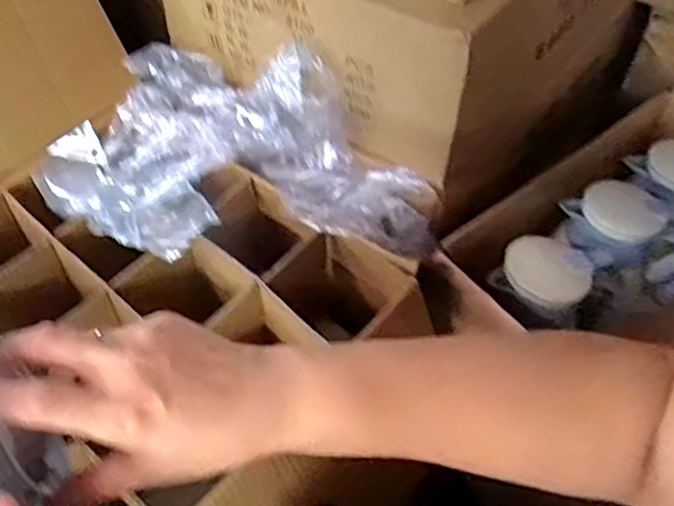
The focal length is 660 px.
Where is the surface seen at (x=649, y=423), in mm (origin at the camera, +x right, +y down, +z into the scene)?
(145, 78, 359)

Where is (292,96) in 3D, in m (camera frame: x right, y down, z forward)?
(-0.051, -0.175, 0.723)

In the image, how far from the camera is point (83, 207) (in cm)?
66.6

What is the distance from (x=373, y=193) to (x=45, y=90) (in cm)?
43.5

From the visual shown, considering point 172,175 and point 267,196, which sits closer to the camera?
point 172,175

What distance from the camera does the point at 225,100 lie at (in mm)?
795

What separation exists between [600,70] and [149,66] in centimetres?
71.2

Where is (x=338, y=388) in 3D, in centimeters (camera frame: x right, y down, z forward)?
(-0.2, 6.6, 35.2)

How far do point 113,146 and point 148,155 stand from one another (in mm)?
54

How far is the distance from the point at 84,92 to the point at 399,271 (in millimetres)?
470

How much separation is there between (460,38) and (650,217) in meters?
0.390

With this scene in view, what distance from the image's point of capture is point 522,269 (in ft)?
2.580

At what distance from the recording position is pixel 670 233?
889 millimetres

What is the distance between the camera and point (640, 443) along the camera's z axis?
0.362 m

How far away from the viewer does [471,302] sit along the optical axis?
2.454 ft

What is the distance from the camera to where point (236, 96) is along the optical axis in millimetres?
796

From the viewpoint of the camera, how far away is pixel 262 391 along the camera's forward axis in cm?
33.8

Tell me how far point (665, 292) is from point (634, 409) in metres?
0.684

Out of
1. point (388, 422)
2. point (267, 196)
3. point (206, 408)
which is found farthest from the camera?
point (267, 196)

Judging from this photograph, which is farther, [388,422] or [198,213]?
[198,213]

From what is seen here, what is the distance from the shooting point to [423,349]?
37.7 cm

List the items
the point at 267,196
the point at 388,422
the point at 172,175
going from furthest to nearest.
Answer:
the point at 267,196 > the point at 172,175 > the point at 388,422
